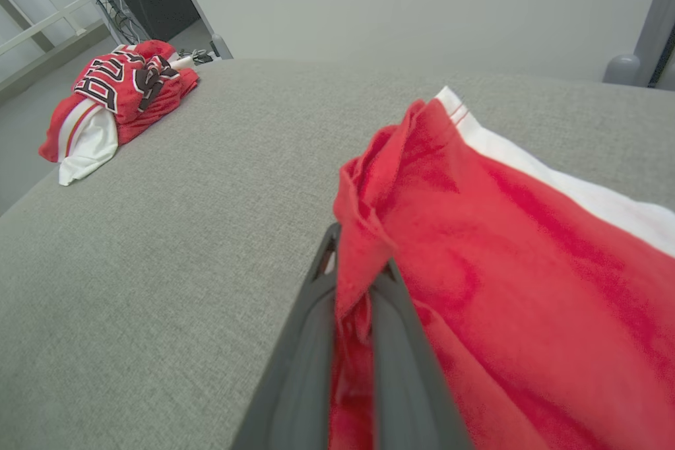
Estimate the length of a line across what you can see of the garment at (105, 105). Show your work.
True size: about 21.4 cm
Edge pixels: (41, 155), (174, 52)
Size in the image = sqrt((174 - 41)^2 + (155 - 52)^2) = 168 px
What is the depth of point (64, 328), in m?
0.216
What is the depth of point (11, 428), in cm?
18.6
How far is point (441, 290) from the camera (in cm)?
14.0
